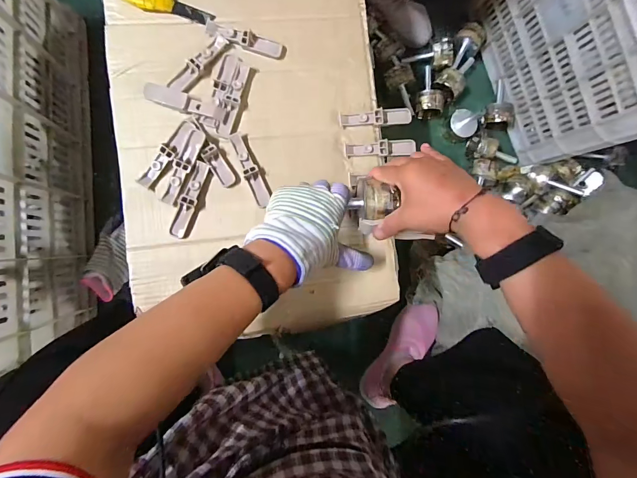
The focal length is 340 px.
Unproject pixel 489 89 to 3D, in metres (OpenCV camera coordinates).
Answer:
(0.397, -0.350, 0.800)

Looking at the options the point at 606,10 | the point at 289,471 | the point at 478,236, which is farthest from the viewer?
the point at 606,10

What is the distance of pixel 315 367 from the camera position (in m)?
0.61

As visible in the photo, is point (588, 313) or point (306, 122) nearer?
point (588, 313)

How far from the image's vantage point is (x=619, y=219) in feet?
2.16

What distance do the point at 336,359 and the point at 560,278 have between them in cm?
49.6

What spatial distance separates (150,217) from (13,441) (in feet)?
0.89

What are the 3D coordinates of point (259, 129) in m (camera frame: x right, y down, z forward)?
(-0.080, -0.145, 0.442)

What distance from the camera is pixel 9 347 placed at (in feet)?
1.47

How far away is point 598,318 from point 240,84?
1.420 feet

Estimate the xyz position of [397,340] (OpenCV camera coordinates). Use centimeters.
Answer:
(16.0, 20.8, 70.6)

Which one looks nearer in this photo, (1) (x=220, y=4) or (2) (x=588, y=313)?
(2) (x=588, y=313)

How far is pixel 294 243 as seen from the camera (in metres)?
0.33

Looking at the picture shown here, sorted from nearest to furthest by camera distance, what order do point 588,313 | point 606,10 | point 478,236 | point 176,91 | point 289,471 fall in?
point 588,313 → point 478,236 → point 289,471 → point 176,91 → point 606,10

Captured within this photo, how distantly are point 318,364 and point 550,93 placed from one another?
69.0 cm

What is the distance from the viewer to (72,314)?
0.60 m

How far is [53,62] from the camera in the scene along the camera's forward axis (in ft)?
1.85

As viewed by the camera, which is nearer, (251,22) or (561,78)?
(251,22)

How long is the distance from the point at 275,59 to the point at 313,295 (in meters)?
0.32

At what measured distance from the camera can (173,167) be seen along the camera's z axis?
41.0cm

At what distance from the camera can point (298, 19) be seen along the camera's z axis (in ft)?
1.47

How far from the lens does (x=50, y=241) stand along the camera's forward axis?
1.785 ft

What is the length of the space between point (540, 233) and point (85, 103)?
808 millimetres
